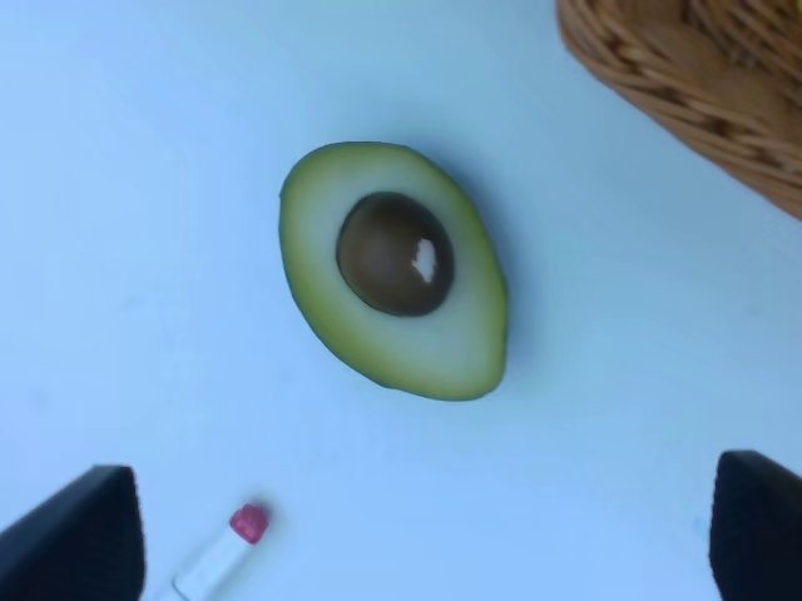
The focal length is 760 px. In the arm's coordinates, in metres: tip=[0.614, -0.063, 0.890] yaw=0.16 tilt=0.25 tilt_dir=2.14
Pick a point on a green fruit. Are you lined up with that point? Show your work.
Green fruit: at (396, 278)
Where the gripper would land: (439, 326)
Gap right in the picture ≈ -0.013 m
Gap up in the picture ≈ 0.017 m
Picture right, in the arm's axes = (cos(yaw), sin(yaw)) = (cos(0.16), sin(0.16)) = (0.987, 0.159)
Picture up, in the arm's axes = (-sin(yaw), cos(yaw)) = (-0.159, 0.987)
Move = gap right × picture right + gap up × picture up = -0.013 × (0.987, 0.159) + 0.017 × (-0.159, 0.987) = (-0.016, 0.015) m
Target = tip + move = (0.614, -0.063) + (-0.016, 0.015) = (0.598, -0.048) m
Distance to move = √((-0.016)² + 0.015²) = 0.022 m
Lined up (within 0.02 m)? 0.022 ≥ 0.02, so no
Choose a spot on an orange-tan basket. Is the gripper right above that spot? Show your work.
Orange-tan basket: at (724, 103)
Where the gripper would land: (439, 326)
Gap right in the picture ≈ 0.076 m
Gap up in the picture ≈ 0.069 m
Picture right, in the arm's axes = (cos(yaw), sin(yaw)) = (cos(0.16), sin(0.16)) = (0.987, 0.159)
Picture up, in the arm's axes = (-sin(yaw), cos(yaw)) = (-0.159, 0.987)
Move = gap right × picture right + gap up × picture up = 0.076 × (0.987, 0.159) + 0.069 × (-0.159, 0.987) = (0.064, 0.080) m
Target = tip + move = (0.614, -0.063) + (0.064, 0.080) = (0.678, 0.017) m
Distance to move = √(0.064² + 0.080²) = 0.102 m
Lined up (within 0.02 m)? 0.102 ≥ 0.02, so no
